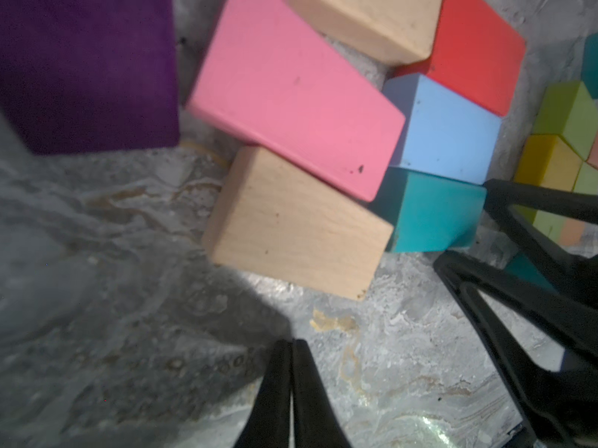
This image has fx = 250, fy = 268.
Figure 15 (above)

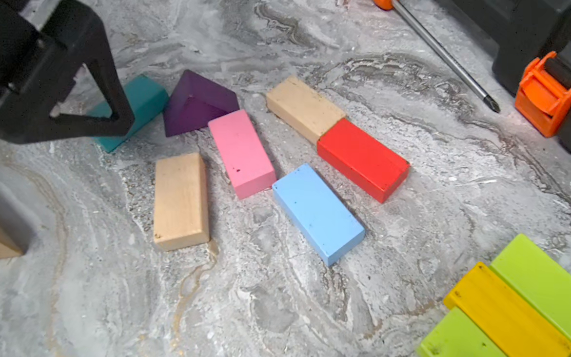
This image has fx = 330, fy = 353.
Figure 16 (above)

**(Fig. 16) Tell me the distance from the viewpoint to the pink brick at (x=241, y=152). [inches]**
9.2

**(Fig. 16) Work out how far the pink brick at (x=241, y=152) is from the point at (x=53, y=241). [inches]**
5.0

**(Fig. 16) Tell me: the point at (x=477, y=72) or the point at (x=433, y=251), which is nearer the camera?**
point at (x=433, y=251)

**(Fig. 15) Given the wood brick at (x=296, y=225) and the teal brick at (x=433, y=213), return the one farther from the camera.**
teal brick

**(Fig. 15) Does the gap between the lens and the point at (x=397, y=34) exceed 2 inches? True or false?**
True

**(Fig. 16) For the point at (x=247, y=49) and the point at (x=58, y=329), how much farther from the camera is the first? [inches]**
4.8

